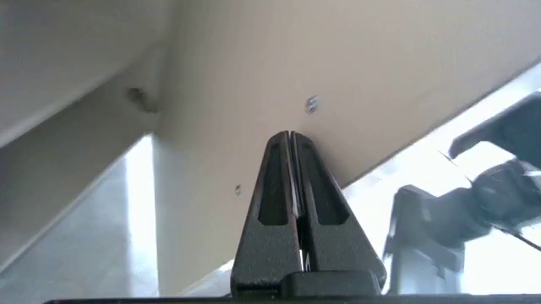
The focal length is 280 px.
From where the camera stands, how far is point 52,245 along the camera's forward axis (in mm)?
595

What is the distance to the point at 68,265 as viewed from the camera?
594 mm

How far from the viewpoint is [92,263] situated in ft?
1.976

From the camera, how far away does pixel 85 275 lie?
0.600m

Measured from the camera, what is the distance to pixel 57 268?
1.912ft

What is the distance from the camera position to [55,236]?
60.2 centimetres

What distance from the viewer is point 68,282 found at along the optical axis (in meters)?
0.582

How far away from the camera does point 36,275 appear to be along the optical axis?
0.561m

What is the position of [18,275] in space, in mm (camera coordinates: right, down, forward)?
(-504, 241, 548)

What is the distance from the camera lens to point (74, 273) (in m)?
0.593
